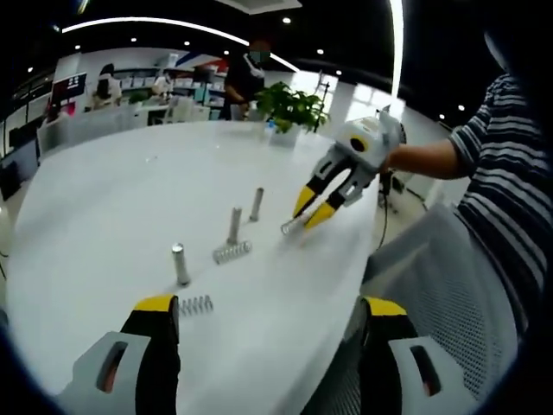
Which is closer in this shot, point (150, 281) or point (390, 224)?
point (150, 281)

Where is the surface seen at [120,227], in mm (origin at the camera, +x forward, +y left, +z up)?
(211, 239, -20)

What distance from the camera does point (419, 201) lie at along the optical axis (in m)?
3.908

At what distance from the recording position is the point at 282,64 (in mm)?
4374

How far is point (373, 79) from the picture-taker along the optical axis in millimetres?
3457

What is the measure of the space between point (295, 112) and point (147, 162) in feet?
2.334

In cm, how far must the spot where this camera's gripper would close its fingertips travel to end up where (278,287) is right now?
10.0

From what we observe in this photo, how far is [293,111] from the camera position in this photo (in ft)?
2.690

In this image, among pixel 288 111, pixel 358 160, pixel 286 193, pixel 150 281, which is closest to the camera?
pixel 150 281

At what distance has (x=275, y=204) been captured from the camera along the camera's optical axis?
0.376 metres

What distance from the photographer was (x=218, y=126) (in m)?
1.053

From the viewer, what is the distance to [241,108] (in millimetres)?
1354

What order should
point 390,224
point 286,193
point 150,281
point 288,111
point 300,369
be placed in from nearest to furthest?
point 300,369, point 150,281, point 286,193, point 288,111, point 390,224

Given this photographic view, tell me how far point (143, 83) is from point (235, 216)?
5.203 m

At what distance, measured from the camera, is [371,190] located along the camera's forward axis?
2.112 ft

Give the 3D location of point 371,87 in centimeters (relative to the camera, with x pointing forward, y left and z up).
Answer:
(361.9, -269.6, 350.2)

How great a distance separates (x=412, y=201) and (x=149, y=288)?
5078 mm

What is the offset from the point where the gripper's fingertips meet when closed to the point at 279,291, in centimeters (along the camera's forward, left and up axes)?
(9.0, -0.3, -3.3)

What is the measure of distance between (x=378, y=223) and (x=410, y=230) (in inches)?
87.17

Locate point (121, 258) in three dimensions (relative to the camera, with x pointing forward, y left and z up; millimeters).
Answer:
(173, 200, -57)

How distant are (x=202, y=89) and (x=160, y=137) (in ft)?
12.571

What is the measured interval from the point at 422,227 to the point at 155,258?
398mm

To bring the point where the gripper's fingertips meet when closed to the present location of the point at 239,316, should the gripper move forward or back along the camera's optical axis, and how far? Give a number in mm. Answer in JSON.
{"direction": "forward", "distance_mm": 52}

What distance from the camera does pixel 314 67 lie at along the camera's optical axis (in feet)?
13.305

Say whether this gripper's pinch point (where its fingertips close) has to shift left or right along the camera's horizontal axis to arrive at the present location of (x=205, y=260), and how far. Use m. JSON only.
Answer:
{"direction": "left", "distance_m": 0.091}

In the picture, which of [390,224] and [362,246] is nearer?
[362,246]

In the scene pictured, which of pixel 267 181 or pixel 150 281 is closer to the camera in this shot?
pixel 150 281
